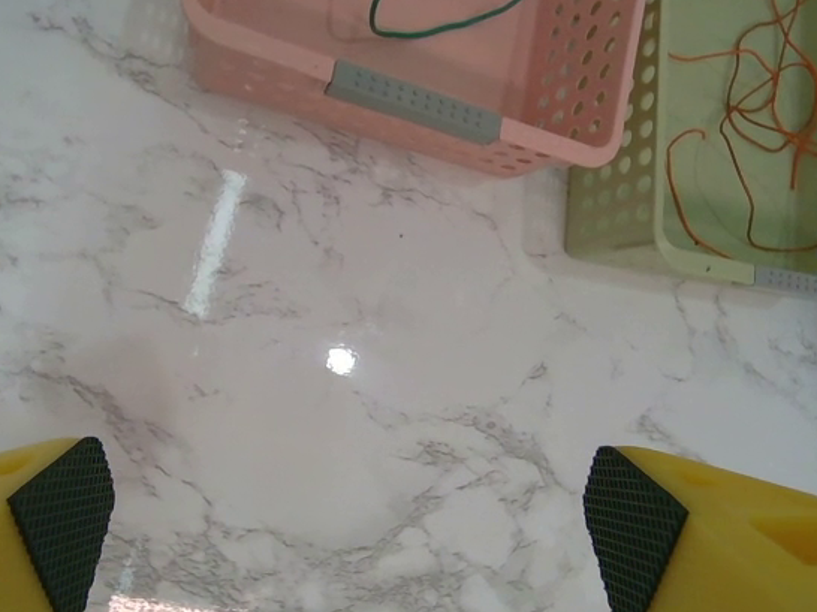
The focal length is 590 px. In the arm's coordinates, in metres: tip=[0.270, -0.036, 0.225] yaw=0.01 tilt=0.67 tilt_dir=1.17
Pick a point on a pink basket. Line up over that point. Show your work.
Pink basket: pixel (513, 93)
Spot straight below the gripper: (225, 388)
Error right in the picture ≈ 0.168 m
Error up in the picture ≈ 0.177 m
Picture right, in the arm's axes = (cos(yaw), sin(yaw)) = (cos(0.01), sin(0.01)) = (1.000, 0.010)
Picture up, in the arm's axes = (-sin(yaw), cos(yaw)) = (-0.010, 1.000)
Move = error right × picture right + error up × picture up = 0.168 × (1.000, 0.010) + 0.177 × (-0.010, 1.000) = (0.166, 0.179) m
New position = tip + move = (0.270, -0.036) + (0.166, 0.179) = (0.436, 0.143) m
Length of the move = √(0.166² + 0.179²) = 0.244 m
Lined up before moving (within 0.02 m)? 0.244 ≥ 0.02, so no
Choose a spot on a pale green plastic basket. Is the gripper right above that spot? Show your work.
Pale green plastic basket: pixel (623, 223)
Spot straight below the gripper: (225, 388)
Error right in the picture ≈ 0.199 m
Error up in the picture ≈ 0.088 m
Picture right, in the arm's axes = (cos(yaw), sin(yaw)) = (cos(0.01), sin(0.01)) = (1.000, 0.010)
Picture up, in the arm's axes = (-sin(yaw), cos(yaw)) = (-0.010, 1.000)
Move = error right × picture right + error up × picture up = 0.199 × (1.000, 0.010) + 0.088 × (-0.010, 1.000) = (0.198, 0.090) m
New position = tip + move = (0.270, -0.036) + (0.198, 0.090) = (0.468, 0.054) m
Length of the move = √(0.198² + 0.090²) = 0.217 m
Lined up (within 0.02 m)? 0.217 ≥ 0.02, so no
